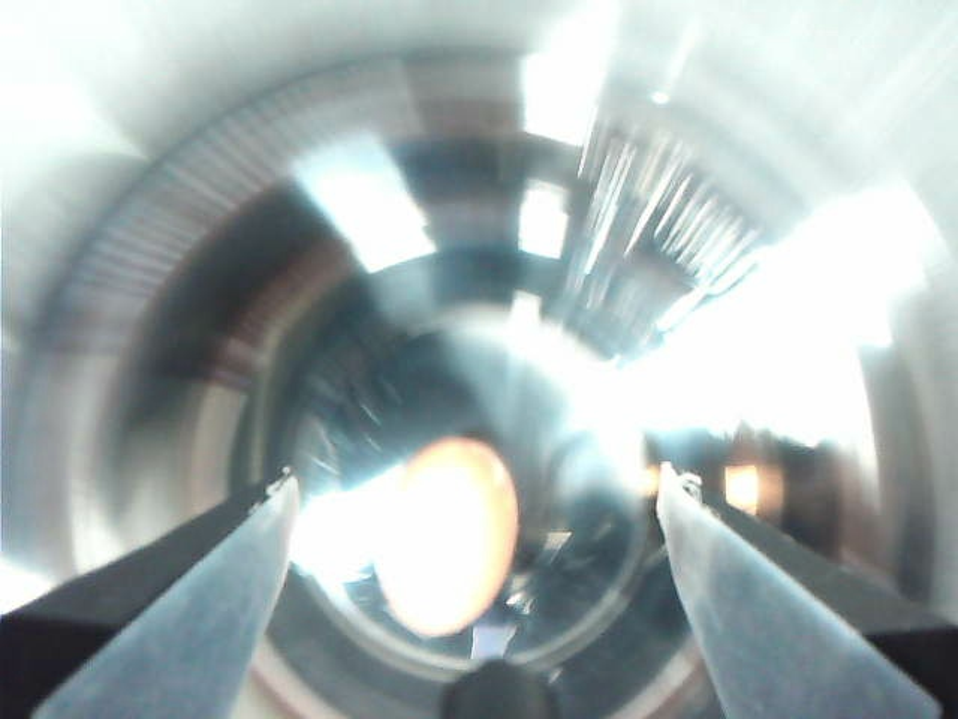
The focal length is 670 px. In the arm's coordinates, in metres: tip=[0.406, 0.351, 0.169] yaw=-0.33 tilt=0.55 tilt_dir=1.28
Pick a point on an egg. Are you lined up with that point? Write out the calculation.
Egg: pixel (448, 531)
Going straight down, the gripper lands at: (493, 484)
Gap right in the picture ≈ -0.017 m
Gap up in the picture ≈ -0.018 m
Picture right, in the arm's axes = (cos(yaw), sin(yaw)) = (cos(-0.33), sin(-0.33)) = (0.946, -0.324)
Picture up, in the arm's axes = (-sin(yaw), cos(yaw)) = (0.324, 0.946)
Move = gap right × picture right + gap up × picture up = -0.017 × (0.946, -0.324) + (-0.018) × (0.324, 0.946) = (-0.022, -0.012) m
Target = tip + move = (0.406, 0.351) + (-0.022, -0.012) = (0.384, 0.339) m
Length of the move = √((-0.022)² + (-0.012)²) = 0.025 m
Lined up (within 0.02 m)? 0.025 ≥ 0.02, so no
